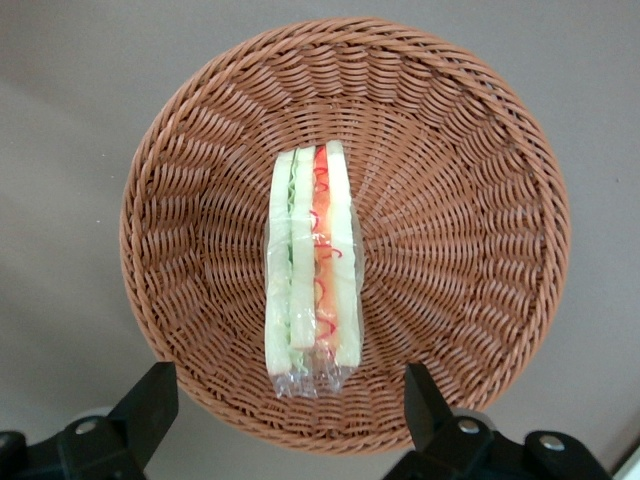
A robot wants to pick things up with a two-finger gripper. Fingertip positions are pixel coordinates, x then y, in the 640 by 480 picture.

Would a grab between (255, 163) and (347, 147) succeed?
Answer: No

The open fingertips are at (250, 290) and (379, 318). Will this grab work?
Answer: Yes

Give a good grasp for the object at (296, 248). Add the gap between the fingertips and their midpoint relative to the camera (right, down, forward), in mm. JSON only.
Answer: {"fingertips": [[234, 283], [393, 320]], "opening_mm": 90, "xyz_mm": [-5, 31, 213]}

